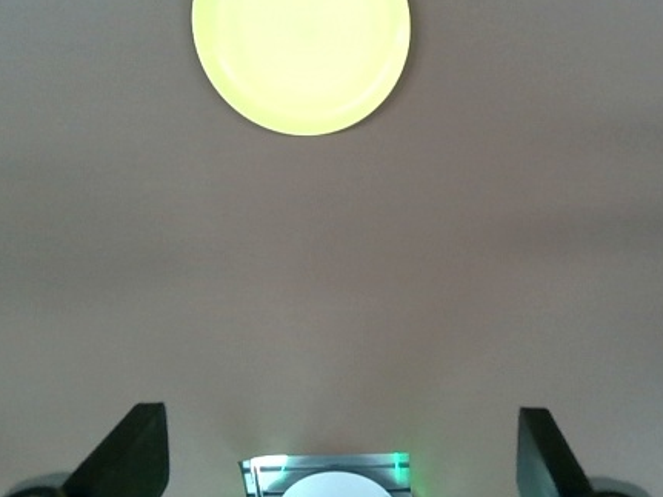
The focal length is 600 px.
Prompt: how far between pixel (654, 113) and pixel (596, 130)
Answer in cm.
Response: It comes to 5.5 centimetres.

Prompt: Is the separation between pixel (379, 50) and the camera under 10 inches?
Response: No

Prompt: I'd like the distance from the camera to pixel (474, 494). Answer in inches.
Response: Pixel (474, 494) sits about 28.1 inches away.

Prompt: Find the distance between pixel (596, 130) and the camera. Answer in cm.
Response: I'd say 52.4 centimetres.

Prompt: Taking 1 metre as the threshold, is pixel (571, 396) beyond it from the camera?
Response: No

